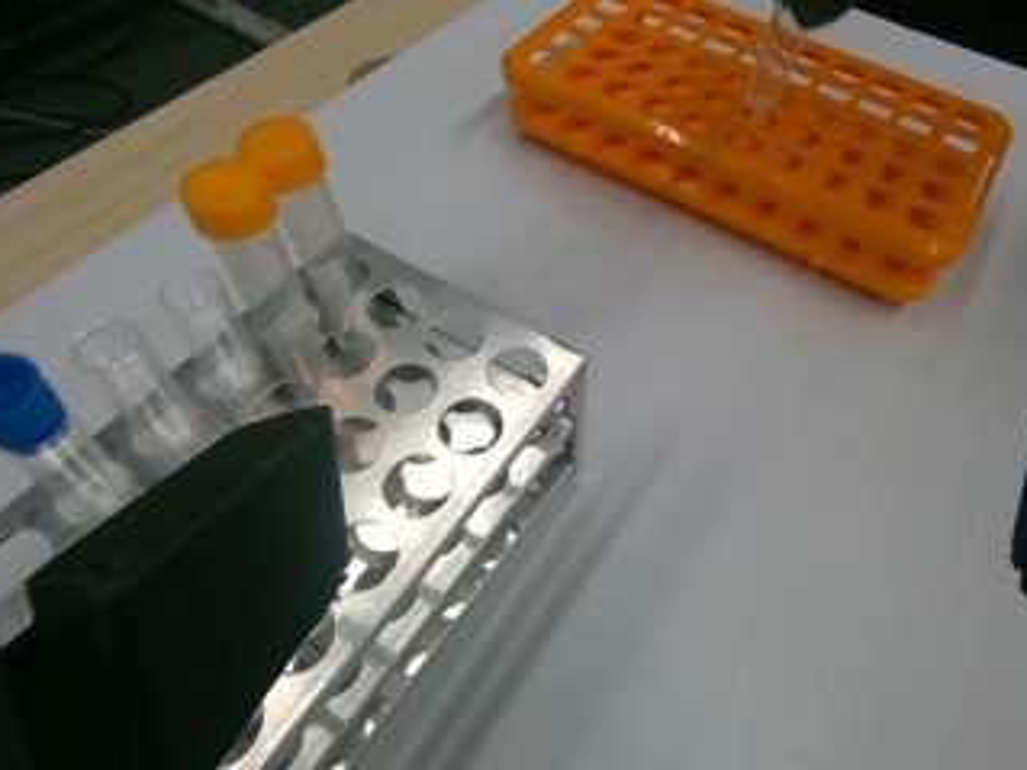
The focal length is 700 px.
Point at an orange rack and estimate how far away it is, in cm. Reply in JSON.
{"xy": [832, 149], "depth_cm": 33.8}
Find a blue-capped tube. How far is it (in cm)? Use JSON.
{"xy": [8, 397], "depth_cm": 13.9}
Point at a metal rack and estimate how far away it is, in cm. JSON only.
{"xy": [465, 433], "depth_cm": 20.4}
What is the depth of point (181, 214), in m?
0.34
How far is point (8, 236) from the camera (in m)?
0.35
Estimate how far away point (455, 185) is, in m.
0.37
